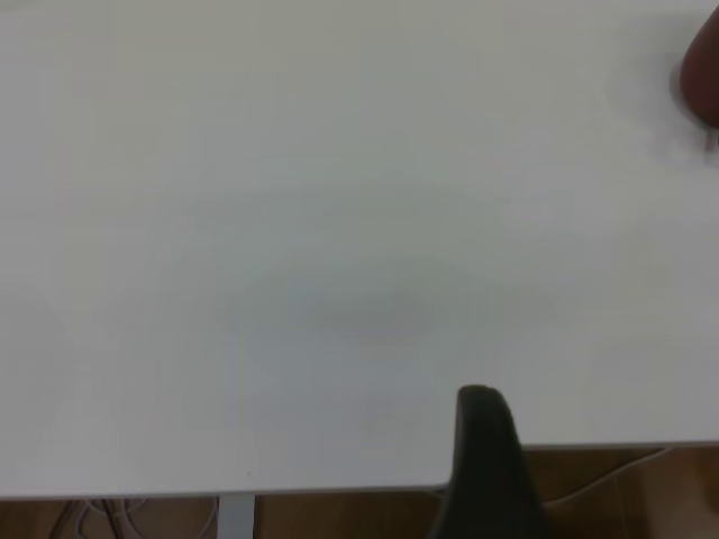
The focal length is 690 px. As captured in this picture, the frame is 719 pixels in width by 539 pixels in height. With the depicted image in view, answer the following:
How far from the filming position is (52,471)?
1.507ft

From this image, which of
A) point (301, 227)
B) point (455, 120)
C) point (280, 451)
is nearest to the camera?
point (280, 451)

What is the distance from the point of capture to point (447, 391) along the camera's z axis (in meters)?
0.478

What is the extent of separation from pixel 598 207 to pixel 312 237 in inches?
8.71

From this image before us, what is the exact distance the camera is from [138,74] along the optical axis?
23.15 inches

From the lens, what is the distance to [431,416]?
0.471m

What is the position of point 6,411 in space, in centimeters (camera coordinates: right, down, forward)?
(-24.7, 9.2, 47.5)

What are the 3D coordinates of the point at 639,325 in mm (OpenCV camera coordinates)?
(195, 34, 496)

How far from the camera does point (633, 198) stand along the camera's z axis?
53.7cm

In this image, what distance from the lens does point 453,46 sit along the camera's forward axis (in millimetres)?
598

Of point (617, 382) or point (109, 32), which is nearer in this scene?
point (617, 382)

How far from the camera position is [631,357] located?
486 mm

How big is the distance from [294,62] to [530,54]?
0.202 meters

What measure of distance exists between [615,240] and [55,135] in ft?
1.478

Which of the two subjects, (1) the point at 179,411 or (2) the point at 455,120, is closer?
(1) the point at 179,411

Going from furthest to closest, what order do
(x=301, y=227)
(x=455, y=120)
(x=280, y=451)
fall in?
(x=455, y=120) → (x=301, y=227) → (x=280, y=451)

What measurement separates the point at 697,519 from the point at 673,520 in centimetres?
4.3

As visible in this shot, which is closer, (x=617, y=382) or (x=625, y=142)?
(x=617, y=382)

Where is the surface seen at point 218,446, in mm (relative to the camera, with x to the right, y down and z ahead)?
(-100, 114, 464)

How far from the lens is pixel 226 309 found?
503mm

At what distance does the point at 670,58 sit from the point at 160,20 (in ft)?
1.450

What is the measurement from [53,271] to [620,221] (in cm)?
42.9

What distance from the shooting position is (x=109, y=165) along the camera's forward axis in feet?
1.812
